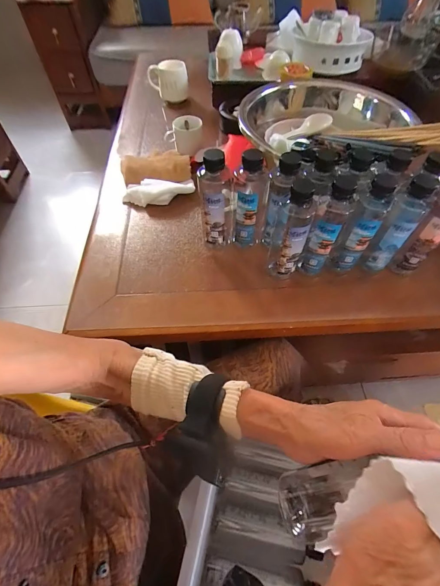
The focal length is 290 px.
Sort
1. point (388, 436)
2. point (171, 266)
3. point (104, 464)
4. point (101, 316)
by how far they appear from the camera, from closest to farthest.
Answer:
point (388, 436)
point (104, 464)
point (101, 316)
point (171, 266)

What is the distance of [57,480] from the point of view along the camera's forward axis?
269 millimetres

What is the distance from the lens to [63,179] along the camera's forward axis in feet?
5.00

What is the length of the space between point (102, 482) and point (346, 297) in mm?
455

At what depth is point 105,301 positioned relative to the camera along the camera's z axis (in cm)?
50.0

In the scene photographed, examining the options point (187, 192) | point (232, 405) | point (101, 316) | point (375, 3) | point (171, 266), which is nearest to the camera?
point (232, 405)

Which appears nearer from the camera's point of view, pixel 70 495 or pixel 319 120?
pixel 70 495

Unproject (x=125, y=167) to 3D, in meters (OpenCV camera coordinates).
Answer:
(-0.209, -0.279, 0.657)

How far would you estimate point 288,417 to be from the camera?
25.1 centimetres

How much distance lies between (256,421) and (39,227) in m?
1.36

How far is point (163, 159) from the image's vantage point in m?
0.68

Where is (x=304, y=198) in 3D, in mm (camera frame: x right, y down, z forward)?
(114, -127, 395)

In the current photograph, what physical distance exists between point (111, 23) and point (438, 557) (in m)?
2.32

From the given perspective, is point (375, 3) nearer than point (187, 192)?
No

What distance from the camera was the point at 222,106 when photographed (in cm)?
81.3

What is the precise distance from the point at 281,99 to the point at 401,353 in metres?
0.68

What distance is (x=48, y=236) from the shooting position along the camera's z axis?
1.29 metres

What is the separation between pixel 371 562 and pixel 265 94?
84.6 cm

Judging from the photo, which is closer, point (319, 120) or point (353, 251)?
point (353, 251)

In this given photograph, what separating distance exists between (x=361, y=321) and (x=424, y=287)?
138 millimetres

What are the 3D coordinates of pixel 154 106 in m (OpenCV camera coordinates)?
(-0.209, -0.597, 0.946)

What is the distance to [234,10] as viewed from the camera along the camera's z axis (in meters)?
1.02

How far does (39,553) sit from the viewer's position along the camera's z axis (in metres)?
0.24
